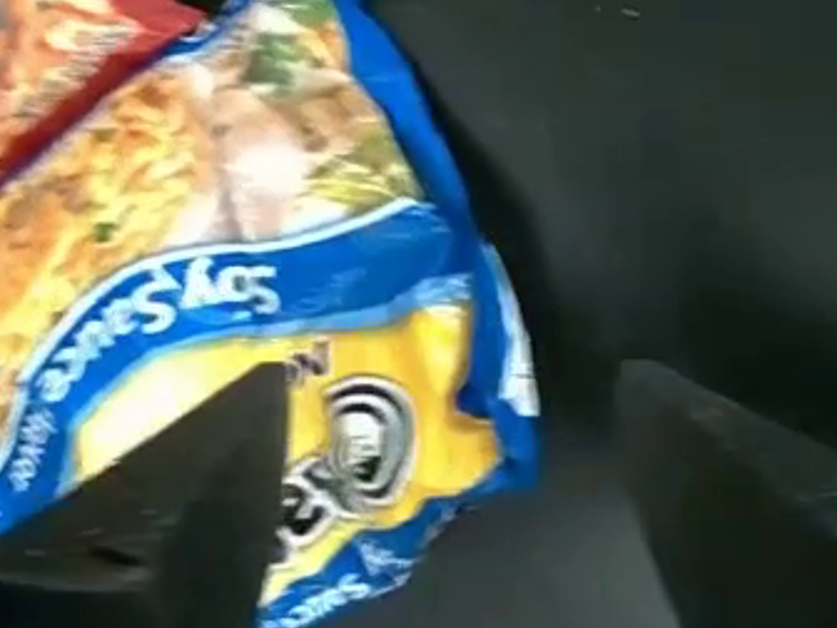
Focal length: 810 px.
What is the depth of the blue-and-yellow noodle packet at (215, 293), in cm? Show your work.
Real size: about 10.3 cm
Edges: (75, 125), (424, 544)
Apparent size = sqrt((424 - 75)^2 + (544 - 125)^2) = 545 px
Depth = focal length * real size / apparent size = 810 * 10.3 / 545 = 15.3 cm
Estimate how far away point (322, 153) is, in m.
0.144
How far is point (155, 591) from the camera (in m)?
0.061
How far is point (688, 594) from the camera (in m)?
0.088
